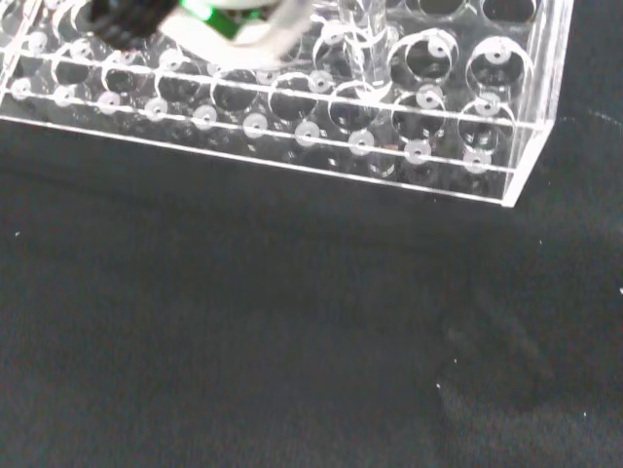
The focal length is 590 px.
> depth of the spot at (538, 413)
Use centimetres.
22cm
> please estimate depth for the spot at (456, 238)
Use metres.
0.24m
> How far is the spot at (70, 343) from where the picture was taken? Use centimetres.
25cm
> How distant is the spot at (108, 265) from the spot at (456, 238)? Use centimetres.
15cm
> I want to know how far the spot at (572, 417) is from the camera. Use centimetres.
21cm
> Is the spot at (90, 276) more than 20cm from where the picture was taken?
yes
